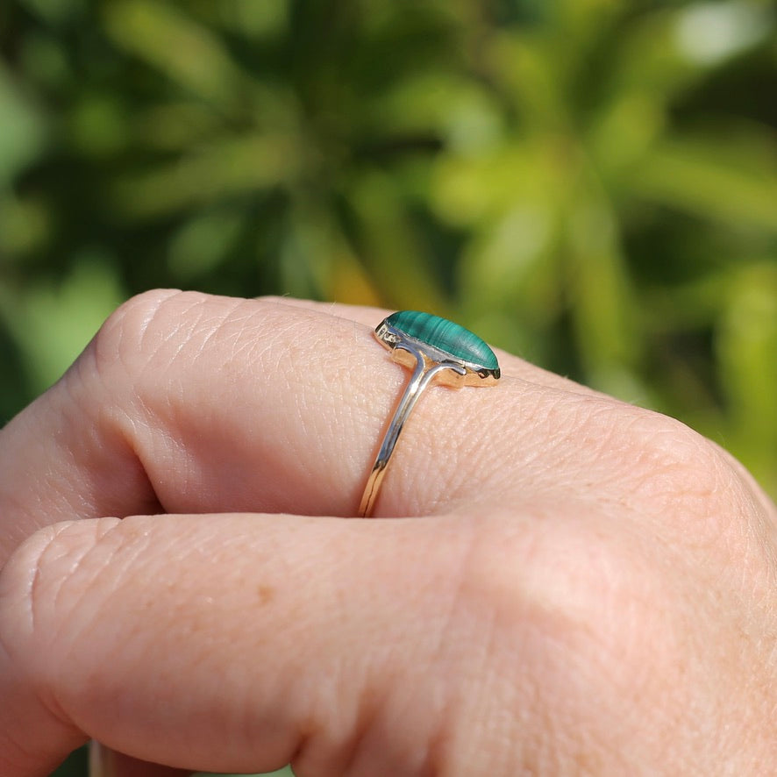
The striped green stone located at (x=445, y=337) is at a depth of 11.4 centimetres.
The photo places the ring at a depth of 11.3 centimetres.
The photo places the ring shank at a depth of 11.0 centimetres.
